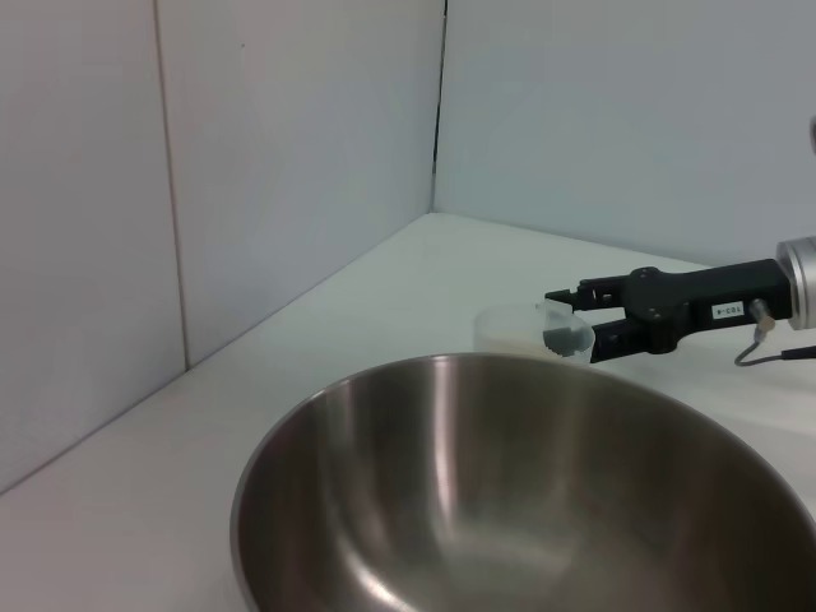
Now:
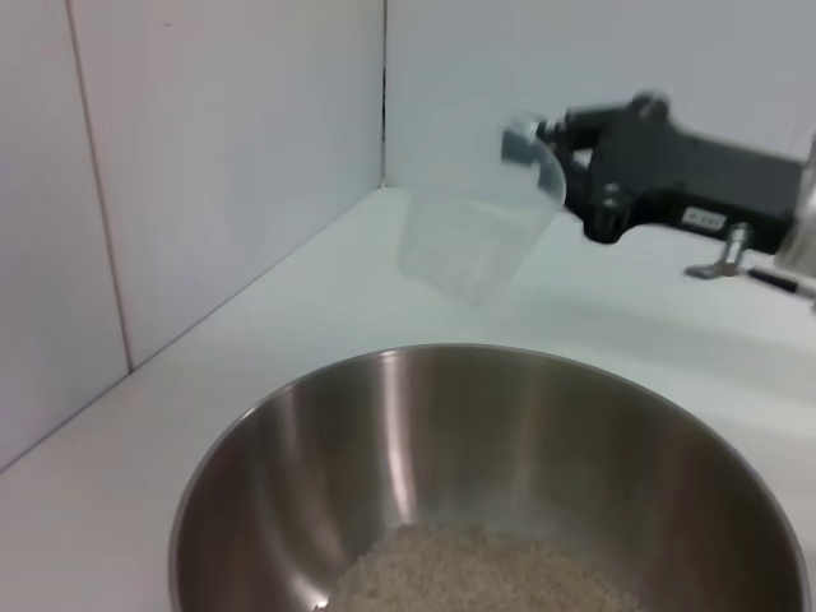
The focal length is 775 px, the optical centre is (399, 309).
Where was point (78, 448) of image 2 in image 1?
[141, 432]
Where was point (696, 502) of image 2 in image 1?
[729, 513]
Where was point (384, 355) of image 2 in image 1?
[436, 359]
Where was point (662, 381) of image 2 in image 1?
[698, 409]
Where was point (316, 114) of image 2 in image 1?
[375, 139]
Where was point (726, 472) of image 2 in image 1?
[758, 484]
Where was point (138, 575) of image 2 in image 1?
[195, 549]
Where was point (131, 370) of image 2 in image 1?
[188, 367]
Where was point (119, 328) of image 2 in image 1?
[184, 325]
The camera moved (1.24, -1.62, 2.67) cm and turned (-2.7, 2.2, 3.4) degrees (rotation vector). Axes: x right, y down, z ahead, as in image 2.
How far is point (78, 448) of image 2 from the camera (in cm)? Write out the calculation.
Same point in image 1: (141, 432)
Lens distortion: small
Corrected for the turn = (141, 432) rotated by (2.7, -2.2, -3.4) degrees = (116, 412)
Parallax in x = 116 − 78 = 38 px
Pixels from centre = 116 − 399 = -283 px
Depth = (focal length × move right − pixels from centre × move ahead) / parallax = (775 × 1.24 − (-283) × 2.67) / 38 = (961 − (-755.61)) / 38 = 1716.61 / 38 = 45.2 cm
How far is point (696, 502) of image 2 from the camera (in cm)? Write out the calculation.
Same point in image 1: (729, 513)
Lens distortion: small
Corrected for the turn = (729, 513) rotated by (2.7, -2.2, -3.4) degrees = (701, 453)
Parallax in y = 453 − 502 = -49 px
Pixels from centre = 453 − 309 = 144 px
Depth = (focal length × move down − pixels from centre × move ahead) / parallax = (775 × (-1.62) − 144 × 2.67) / (-49) = (-1255.5 − 384.48) / (-49) = -1639.98 / (-49) = 33.5 cm
